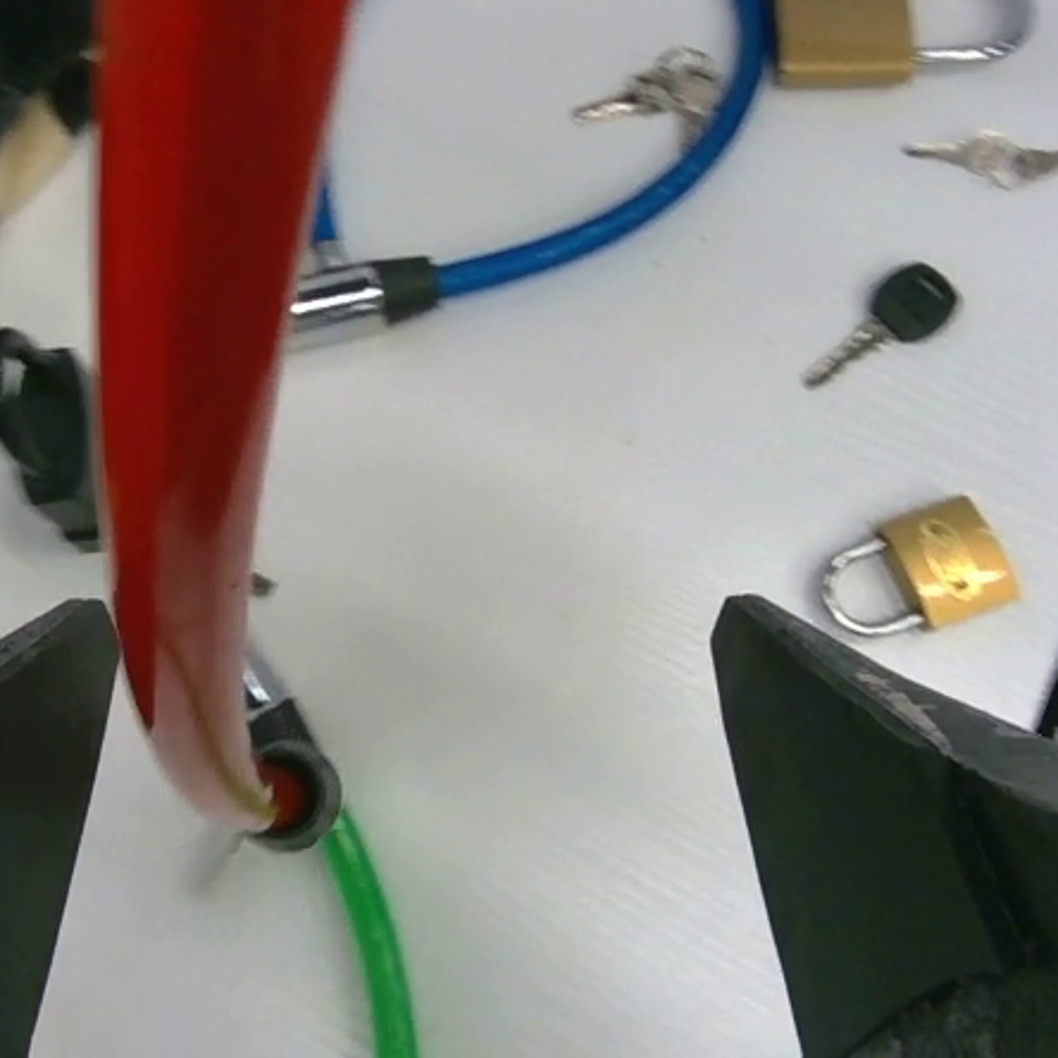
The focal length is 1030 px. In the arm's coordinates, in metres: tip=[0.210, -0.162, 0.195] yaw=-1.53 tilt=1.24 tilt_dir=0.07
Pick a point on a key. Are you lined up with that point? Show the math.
Key: at (913, 301)
Where the gripper would land if it went straight down: (477, 756)
Gap right in the image ≈ 0.156 m
Gap up in the image ≈ 0.151 m
Image right, in the arm's axes = (cos(yaw), sin(yaw)) = (cos(-1.53), sin(-1.53)) = (0.041, -0.999)
Image up, in the arm's axes = (-sin(yaw), cos(yaw)) = (0.999, 0.041)
Move = gap right × image right + gap up × image up = 0.156 × (0.041, -0.999) + 0.151 × (0.999, 0.041) = (0.157, -0.150) m
New position = tip + move = (0.210, -0.162) + (0.157, -0.150) = (0.367, -0.312) m
Length of the move = √(0.157² + (-0.150)²) = 0.217 m
Lined up (within 0.02 m)? 0.217 ≥ 0.02, so no
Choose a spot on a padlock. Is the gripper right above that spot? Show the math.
Padlock: at (851, 46)
Where the gripper would land if it went straight down: (477, 756)
Gap right in the image ≈ 0.147 m
Gap up in the image ≈ 0.254 m
Image right, in the arm's axes = (cos(yaw), sin(yaw)) = (cos(-1.53), sin(-1.53)) = (0.041, -0.999)
Image up, in the arm's axes = (-sin(yaw), cos(yaw)) = (0.999, 0.041)
Move = gap right × image right + gap up × image up = 0.147 × (0.041, -0.999) + 0.254 × (0.999, 0.041) = (0.260, -0.136) m
New position = tip + move = (0.210, -0.162) + (0.260, -0.136) = (0.470, -0.298) m
Length of the move = √(0.260² + (-0.136)²) = 0.293 m
Lined up (within 0.02 m)? 0.293 ≥ 0.02, so no
